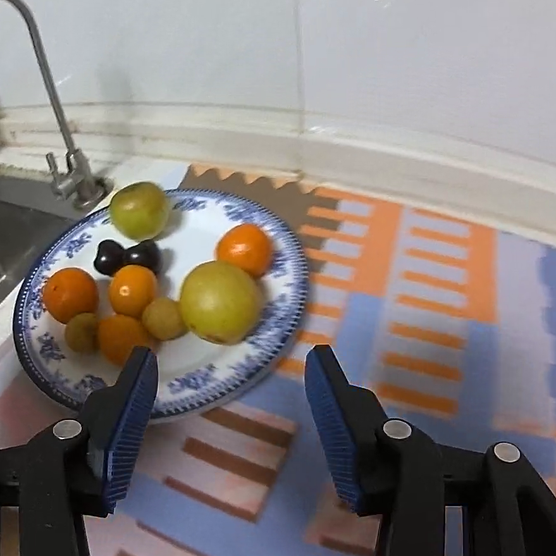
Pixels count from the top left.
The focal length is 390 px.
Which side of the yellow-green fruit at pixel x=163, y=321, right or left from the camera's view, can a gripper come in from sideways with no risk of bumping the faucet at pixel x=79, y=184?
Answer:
right
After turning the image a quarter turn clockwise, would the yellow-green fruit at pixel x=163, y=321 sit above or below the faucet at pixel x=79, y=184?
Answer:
below
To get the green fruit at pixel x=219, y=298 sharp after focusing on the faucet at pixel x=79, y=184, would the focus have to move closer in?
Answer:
yes
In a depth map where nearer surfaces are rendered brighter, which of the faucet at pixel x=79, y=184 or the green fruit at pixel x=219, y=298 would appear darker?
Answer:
the faucet
